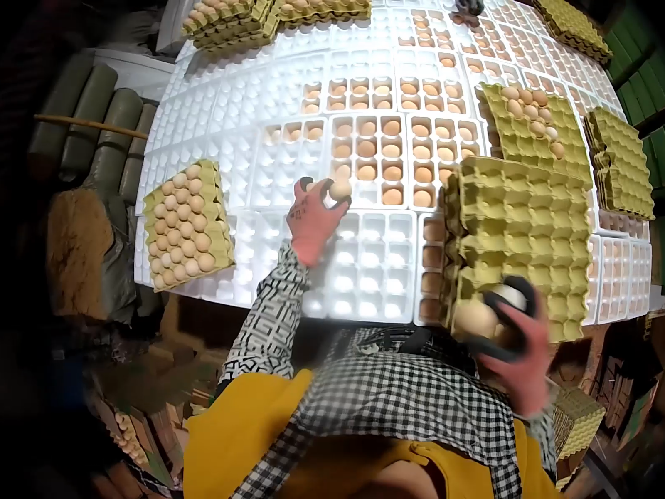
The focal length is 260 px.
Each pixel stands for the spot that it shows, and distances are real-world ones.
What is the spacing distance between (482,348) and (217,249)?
542 millimetres

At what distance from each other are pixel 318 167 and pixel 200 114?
0.475m

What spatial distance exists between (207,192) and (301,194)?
28.7 cm

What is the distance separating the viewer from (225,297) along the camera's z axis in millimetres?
611

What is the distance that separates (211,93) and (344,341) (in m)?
0.846

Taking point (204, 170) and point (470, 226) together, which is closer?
point (470, 226)

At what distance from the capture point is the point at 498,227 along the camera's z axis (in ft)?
1.078

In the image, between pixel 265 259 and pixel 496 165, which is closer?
pixel 496 165

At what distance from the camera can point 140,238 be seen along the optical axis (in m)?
0.702

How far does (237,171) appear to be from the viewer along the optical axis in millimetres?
628

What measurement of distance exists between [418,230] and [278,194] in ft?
1.092

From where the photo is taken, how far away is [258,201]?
23.64 inches

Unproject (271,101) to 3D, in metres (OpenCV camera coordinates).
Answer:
(-0.174, -0.424, 0.625)

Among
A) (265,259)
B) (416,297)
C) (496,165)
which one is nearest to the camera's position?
(496,165)

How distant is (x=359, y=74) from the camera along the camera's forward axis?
1.835ft

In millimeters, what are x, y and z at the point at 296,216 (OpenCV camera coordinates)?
(-59, -56, 419)

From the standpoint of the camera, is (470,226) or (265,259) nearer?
(470,226)

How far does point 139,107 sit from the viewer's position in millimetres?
1009

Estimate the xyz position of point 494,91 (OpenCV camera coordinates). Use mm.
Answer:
(403, -399, 448)

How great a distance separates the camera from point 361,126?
0.565m

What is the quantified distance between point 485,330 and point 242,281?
1.803 feet

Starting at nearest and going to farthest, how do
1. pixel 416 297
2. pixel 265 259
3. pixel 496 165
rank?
pixel 496 165, pixel 416 297, pixel 265 259

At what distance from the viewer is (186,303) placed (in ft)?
5.379
